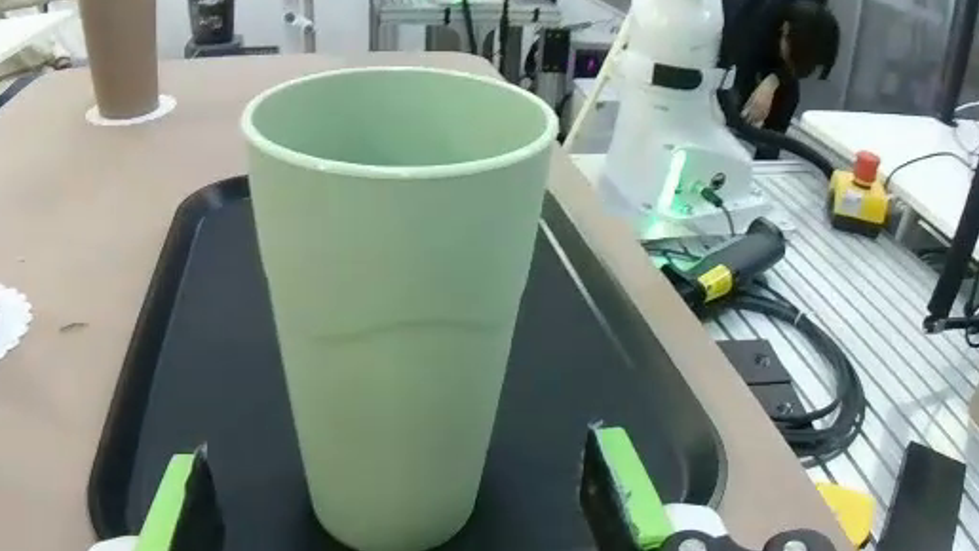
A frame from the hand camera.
[INFO] grip width for the mint green cup: 70mm.
[INFO] farther item, the tray vs the mint green cup: The tray.
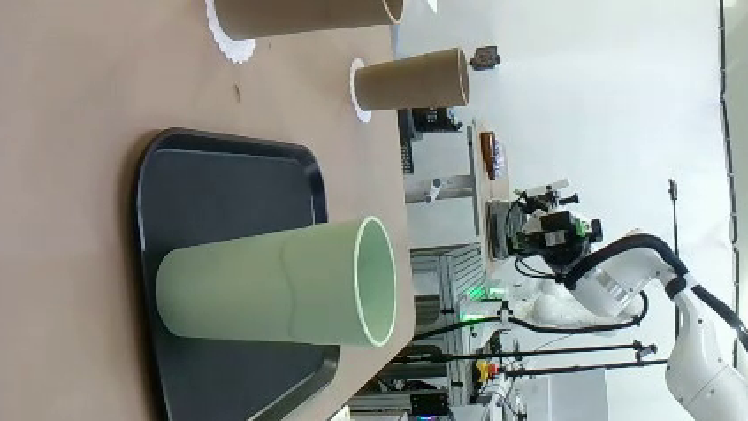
[INFO] grip width for the mint cup: 71mm.
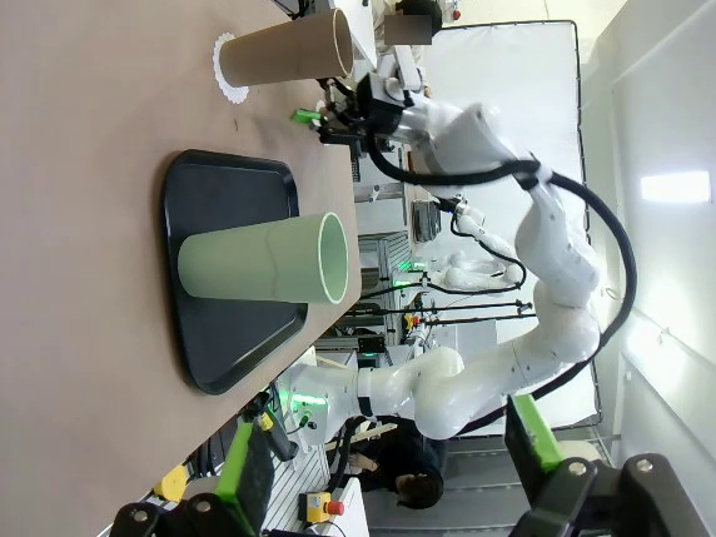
[INFO] grip width for the green cup: 71mm.
